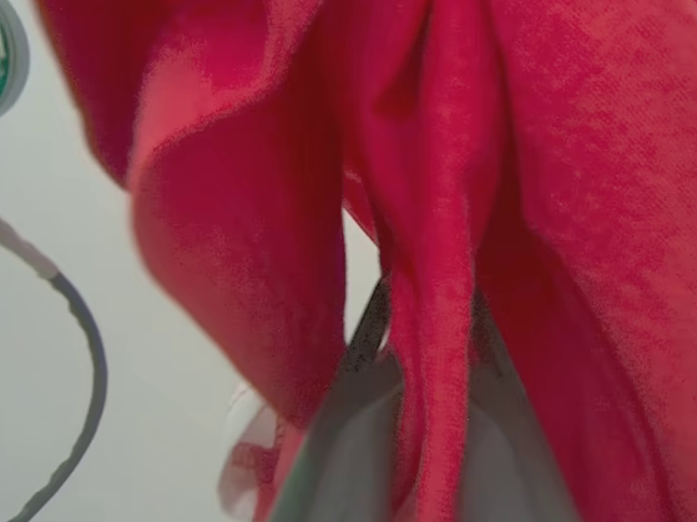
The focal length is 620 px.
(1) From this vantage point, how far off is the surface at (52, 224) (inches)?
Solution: 22.5 in
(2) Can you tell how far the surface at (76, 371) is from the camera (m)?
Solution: 0.598 m
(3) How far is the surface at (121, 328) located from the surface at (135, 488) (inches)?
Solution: 6.8 in
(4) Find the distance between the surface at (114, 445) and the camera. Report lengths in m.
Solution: 0.633 m
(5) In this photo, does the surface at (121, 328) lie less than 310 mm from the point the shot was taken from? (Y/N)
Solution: N
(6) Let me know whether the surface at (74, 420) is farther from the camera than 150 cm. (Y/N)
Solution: N
